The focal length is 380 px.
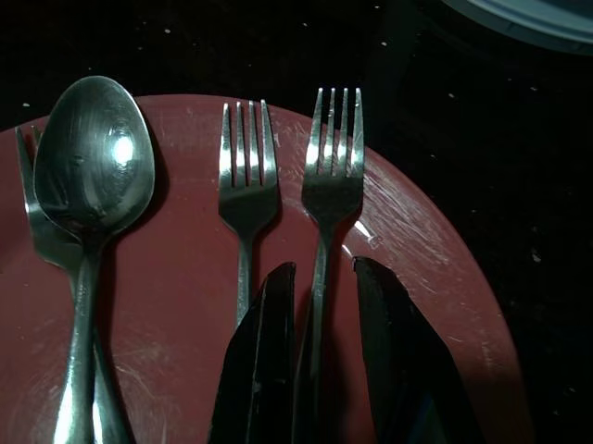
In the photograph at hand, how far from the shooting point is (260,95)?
188mm

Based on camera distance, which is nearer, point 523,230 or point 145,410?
point 145,410

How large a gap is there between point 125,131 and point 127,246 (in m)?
0.045

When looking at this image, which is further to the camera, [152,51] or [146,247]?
[152,51]

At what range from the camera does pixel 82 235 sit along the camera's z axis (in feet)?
0.411

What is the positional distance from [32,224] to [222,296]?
0.069 metres

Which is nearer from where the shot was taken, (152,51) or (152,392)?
(152,392)

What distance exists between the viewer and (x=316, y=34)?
23.4 cm

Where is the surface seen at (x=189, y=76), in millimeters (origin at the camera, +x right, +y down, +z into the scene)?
(-56, -72, 191)

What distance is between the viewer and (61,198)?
129 mm

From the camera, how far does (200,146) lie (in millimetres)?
147

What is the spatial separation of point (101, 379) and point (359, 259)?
0.268 feet

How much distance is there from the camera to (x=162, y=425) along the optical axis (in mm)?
104

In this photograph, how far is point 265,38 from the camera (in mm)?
224

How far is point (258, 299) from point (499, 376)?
0.078 m

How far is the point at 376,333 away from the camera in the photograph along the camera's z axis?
81 mm

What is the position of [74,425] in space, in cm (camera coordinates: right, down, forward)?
(-6.0, 5.6, 9.9)

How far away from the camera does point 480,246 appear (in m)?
0.145

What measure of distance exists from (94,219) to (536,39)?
305mm

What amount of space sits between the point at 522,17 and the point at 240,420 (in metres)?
0.317

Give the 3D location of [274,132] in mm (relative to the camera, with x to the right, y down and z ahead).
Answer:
(-9, -33, 145)
